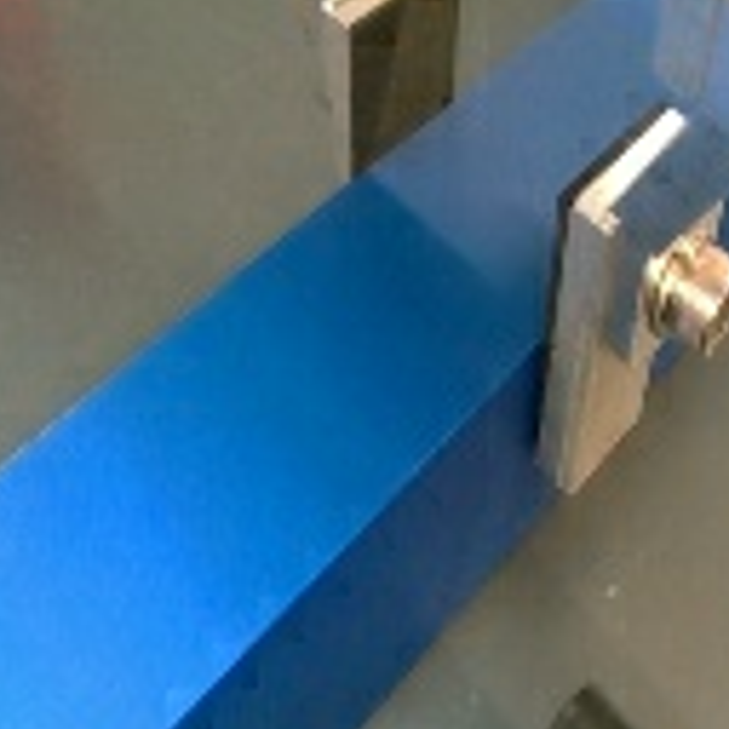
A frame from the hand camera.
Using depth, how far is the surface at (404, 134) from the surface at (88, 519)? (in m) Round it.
About 0.07 m.

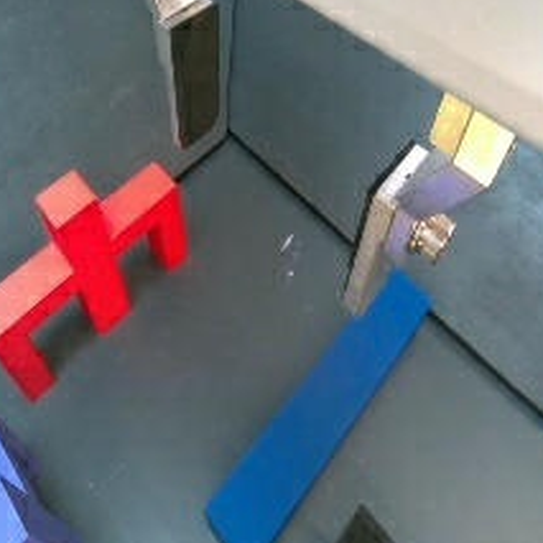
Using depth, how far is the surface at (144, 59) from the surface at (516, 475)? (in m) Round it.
About 0.41 m.

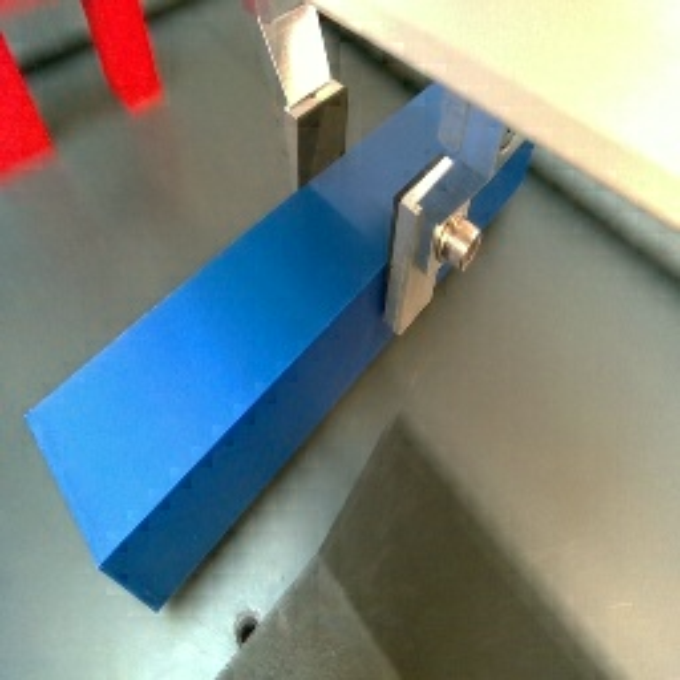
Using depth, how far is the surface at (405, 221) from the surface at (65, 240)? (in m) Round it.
About 0.16 m.

